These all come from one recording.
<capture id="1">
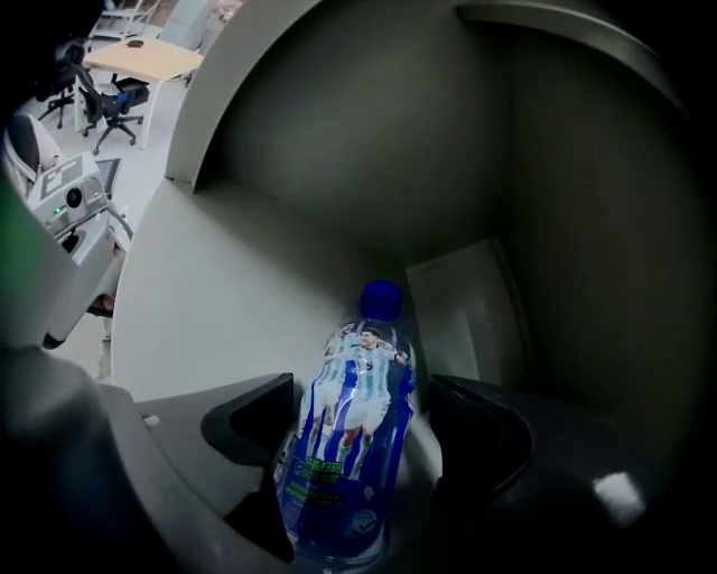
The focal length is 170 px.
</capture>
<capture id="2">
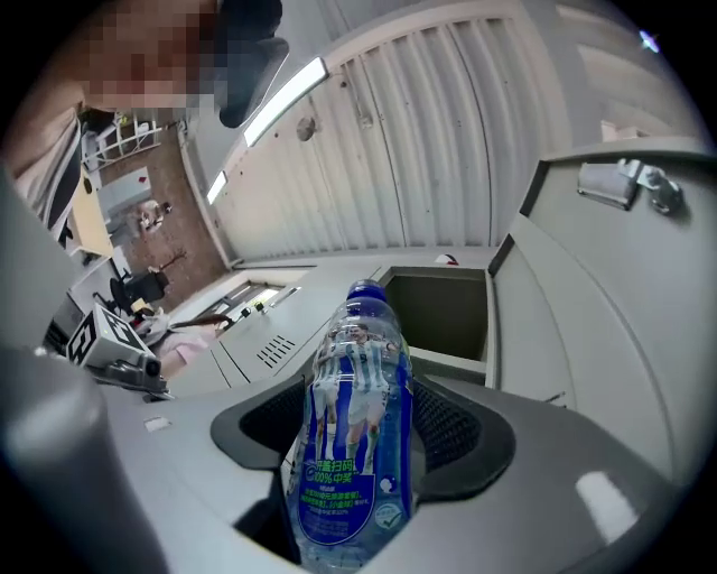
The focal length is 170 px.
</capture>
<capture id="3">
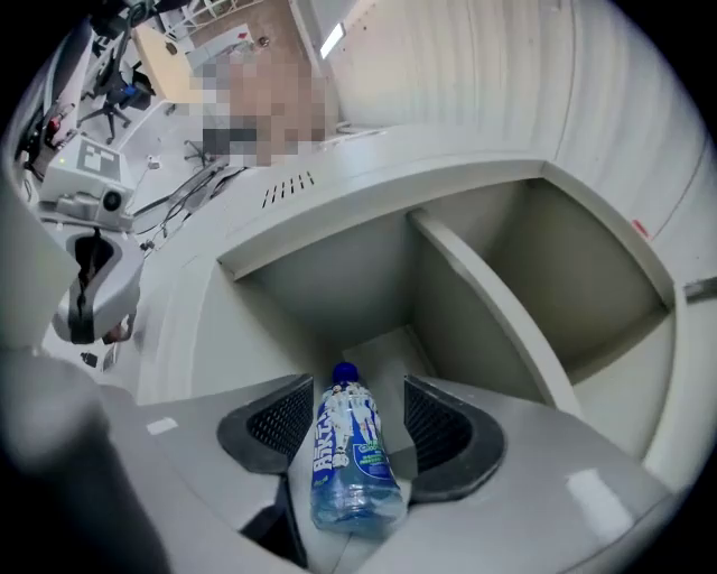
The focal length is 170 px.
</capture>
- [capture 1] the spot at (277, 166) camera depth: 10.9cm
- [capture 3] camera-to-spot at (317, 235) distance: 13.6cm
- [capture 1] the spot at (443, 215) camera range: 20.6cm
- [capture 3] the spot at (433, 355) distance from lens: 35.6cm
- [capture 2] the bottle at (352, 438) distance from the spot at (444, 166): 147.9cm
